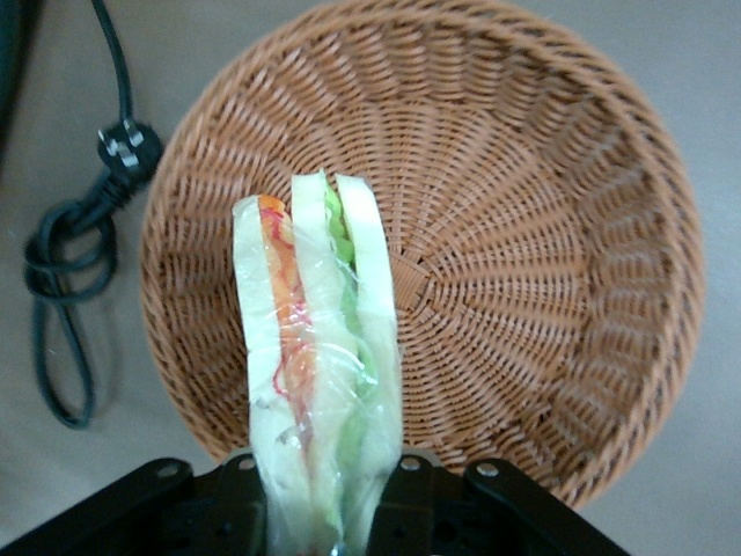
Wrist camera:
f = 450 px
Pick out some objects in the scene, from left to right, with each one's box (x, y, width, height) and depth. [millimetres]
1. black power cord: [24, 0, 138, 429]; 281 mm
2. brown wicker basket: [141, 0, 563, 506]; 251 mm

